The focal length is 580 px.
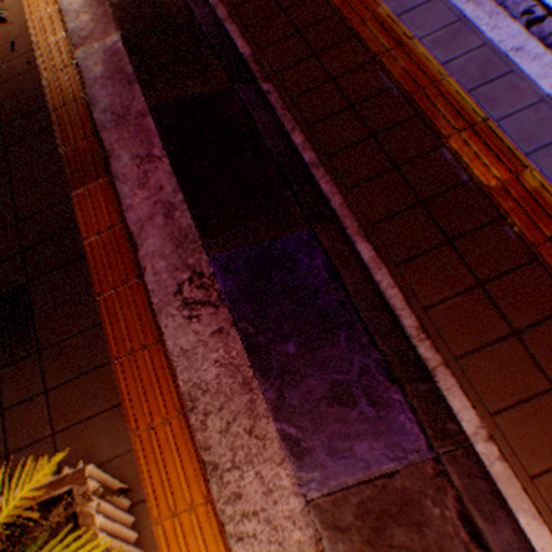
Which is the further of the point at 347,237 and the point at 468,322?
the point at 347,237

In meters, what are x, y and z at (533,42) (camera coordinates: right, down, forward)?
(1.72, -1.51, 4.25)

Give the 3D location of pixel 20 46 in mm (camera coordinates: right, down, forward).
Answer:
(-2325, -2021, 5588)

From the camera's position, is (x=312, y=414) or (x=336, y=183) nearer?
(x=312, y=414)

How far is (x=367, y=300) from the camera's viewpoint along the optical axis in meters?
3.31

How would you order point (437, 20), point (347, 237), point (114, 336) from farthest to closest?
point (437, 20), point (347, 237), point (114, 336)

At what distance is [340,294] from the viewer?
3.32 metres

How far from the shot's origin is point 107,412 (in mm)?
3085

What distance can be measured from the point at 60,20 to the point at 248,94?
221 centimetres

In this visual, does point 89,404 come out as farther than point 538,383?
Yes

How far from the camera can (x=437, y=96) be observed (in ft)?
13.7

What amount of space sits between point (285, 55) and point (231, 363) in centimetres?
283

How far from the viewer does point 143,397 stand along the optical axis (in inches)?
121

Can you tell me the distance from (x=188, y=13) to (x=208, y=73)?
932 millimetres

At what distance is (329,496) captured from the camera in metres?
2.52

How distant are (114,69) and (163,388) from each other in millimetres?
2921

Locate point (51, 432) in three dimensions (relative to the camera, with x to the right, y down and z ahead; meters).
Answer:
(-1.26, 0.88, 3.09)

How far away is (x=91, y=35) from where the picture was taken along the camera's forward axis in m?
5.25

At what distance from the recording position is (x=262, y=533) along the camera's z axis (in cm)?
245

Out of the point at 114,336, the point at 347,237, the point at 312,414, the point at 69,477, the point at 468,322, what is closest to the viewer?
the point at 69,477

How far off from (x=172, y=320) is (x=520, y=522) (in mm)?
2049

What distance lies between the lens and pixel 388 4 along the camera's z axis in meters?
4.89

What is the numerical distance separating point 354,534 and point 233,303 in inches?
56.1
